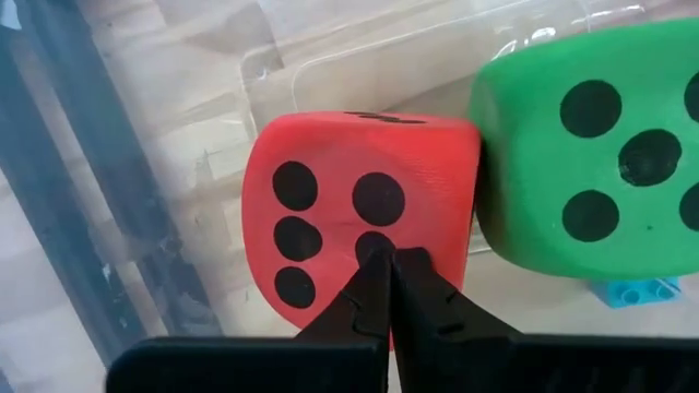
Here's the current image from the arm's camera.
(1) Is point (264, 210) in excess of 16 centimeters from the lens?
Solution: No
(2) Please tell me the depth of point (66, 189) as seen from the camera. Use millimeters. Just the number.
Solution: 211
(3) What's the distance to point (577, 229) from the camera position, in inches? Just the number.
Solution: 4.3
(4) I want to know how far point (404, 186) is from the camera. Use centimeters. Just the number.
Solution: 10.8
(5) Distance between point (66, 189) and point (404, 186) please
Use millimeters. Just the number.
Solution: 214
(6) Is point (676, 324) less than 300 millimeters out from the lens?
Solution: Yes
